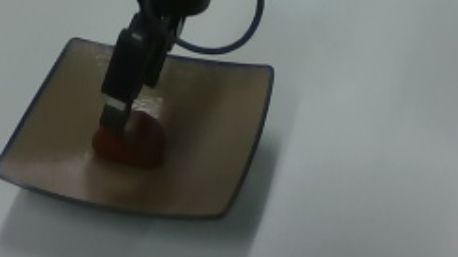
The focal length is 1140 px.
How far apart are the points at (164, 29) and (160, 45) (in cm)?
1.4
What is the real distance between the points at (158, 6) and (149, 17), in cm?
1.3
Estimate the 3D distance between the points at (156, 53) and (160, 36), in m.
0.014
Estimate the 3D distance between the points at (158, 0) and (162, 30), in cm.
3.7
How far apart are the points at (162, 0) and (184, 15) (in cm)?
2.4
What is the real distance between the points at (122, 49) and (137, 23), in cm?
3.2
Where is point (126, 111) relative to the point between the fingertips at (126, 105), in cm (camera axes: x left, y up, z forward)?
0.1, -0.1, -5.4
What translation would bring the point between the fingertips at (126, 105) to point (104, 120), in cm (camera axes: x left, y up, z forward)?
2.0, -0.9, -5.0
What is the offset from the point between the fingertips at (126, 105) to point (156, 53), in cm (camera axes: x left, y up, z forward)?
-2.4, 4.8, -6.6
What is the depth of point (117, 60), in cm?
91.0
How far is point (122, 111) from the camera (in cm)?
95.3
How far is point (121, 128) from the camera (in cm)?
96.4
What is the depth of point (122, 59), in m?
0.909
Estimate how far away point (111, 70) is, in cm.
91.5
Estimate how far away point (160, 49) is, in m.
0.943
